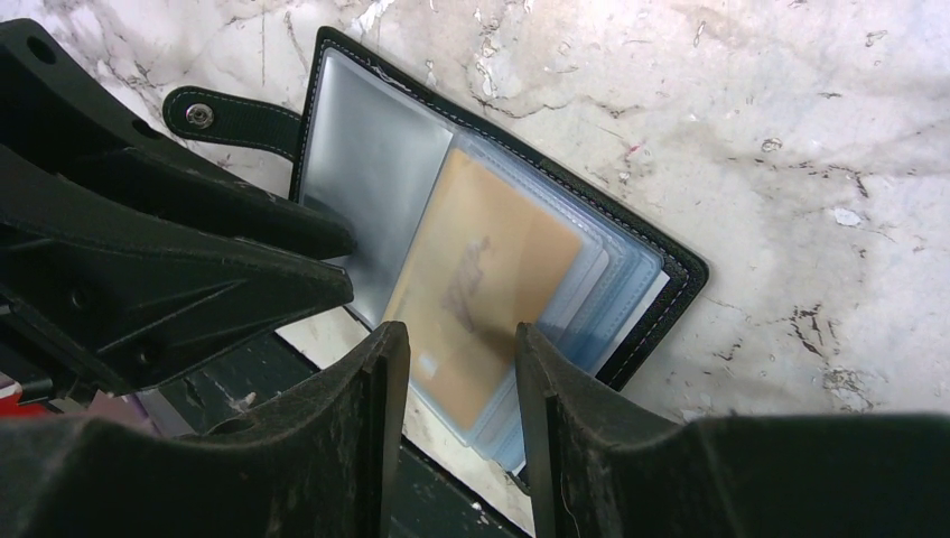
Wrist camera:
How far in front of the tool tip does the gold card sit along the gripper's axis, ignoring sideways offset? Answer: 1.0 inches
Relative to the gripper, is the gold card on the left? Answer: Nope
